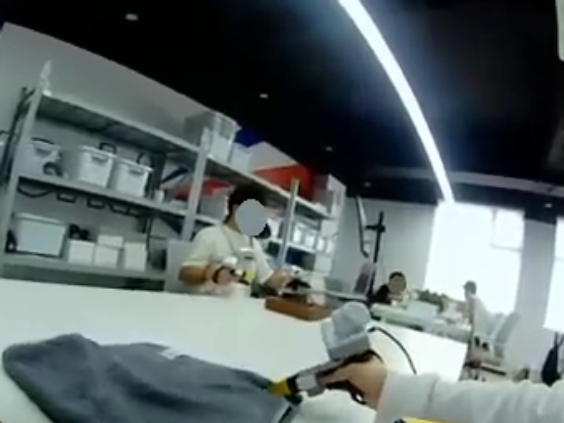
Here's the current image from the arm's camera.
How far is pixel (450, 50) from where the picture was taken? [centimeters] 265.1 cm.
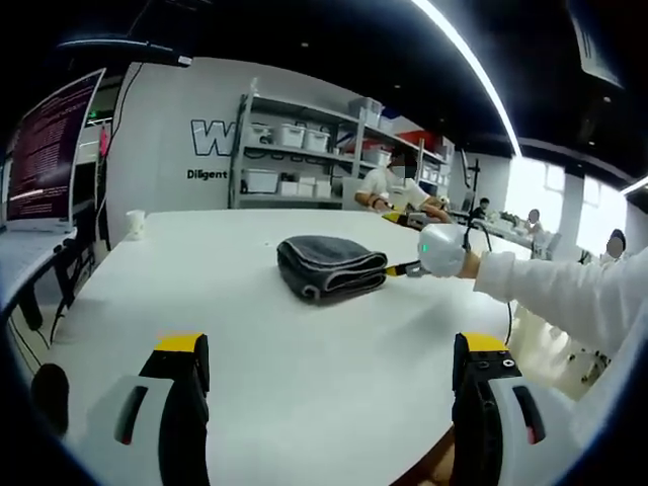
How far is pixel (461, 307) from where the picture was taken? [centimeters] 36.8 cm.
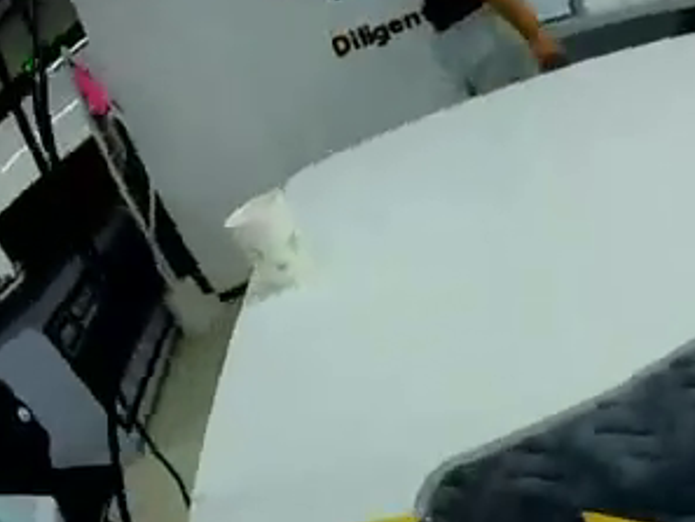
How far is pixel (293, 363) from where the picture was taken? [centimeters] 39.0 cm.
